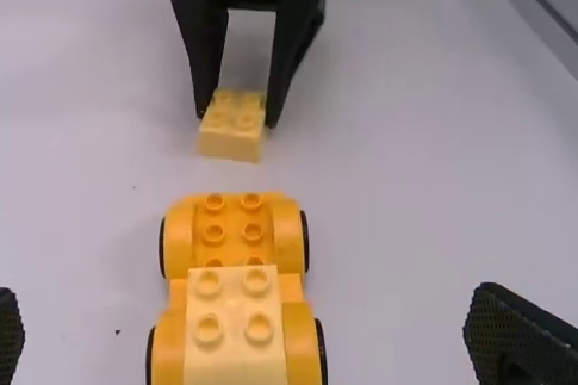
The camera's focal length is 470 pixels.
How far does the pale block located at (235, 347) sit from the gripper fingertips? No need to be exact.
~6 centimetres
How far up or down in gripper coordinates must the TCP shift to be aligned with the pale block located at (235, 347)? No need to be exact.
down by 5 centimetres
